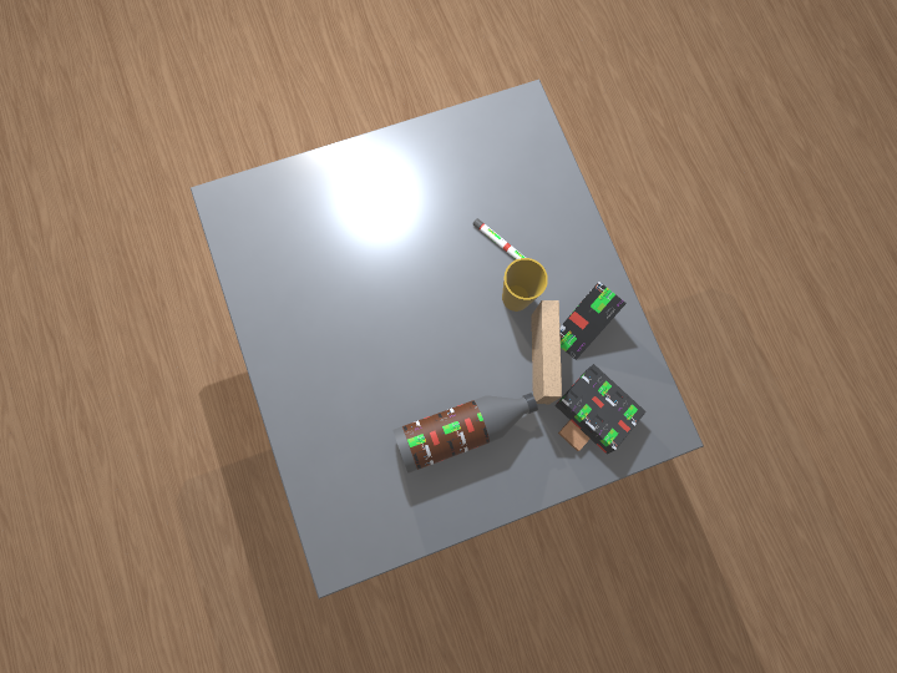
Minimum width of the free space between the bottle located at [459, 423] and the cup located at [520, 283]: 13.7 cm
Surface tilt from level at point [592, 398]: 12 deg
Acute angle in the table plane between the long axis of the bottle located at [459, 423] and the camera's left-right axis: 20 deg
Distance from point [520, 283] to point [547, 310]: 10.8 cm
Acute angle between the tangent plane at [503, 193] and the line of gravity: 90 deg
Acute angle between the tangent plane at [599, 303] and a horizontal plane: 37 deg
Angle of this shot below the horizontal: 77 deg
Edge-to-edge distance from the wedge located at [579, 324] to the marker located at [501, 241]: 7.8 cm
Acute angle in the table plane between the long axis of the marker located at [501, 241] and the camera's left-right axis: 41 deg
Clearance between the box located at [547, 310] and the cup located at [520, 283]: 0.7 cm
